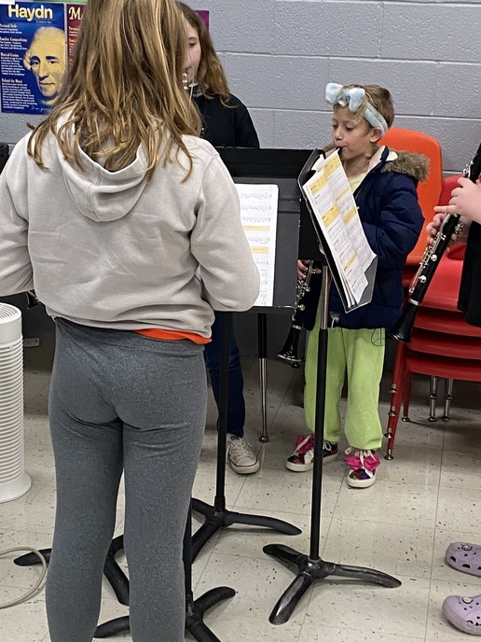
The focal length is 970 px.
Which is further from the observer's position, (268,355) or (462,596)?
(268,355)

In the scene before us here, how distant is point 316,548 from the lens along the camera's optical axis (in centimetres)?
230

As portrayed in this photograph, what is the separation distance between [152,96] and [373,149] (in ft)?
4.50

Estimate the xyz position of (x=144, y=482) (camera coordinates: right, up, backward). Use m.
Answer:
(-0.15, -0.26, -1.57)

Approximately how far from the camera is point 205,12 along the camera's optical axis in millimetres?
3469

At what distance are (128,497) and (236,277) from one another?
420 mm

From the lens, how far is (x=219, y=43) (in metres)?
3.48

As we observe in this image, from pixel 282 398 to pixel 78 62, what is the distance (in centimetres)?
216

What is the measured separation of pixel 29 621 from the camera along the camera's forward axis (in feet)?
7.01

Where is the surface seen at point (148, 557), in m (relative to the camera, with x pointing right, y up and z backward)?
(-0.15, -0.39, -1.61)

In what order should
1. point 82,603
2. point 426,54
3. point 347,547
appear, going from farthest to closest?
point 426,54 > point 347,547 > point 82,603

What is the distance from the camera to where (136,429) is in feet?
5.11

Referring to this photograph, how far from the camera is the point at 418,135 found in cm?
334

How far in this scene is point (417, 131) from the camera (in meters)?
3.42

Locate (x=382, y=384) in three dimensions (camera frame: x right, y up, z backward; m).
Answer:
(0.52, -0.23, -3.53)

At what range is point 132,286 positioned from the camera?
1.47 metres

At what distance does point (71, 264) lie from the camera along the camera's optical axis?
4.86 ft

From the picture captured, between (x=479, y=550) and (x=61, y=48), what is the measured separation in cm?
232

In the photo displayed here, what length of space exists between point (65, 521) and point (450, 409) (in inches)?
80.0

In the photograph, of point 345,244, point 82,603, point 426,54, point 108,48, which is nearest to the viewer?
point 108,48

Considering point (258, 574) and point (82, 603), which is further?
point (258, 574)

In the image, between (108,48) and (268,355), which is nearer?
(108,48)

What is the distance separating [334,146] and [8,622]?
4.89ft
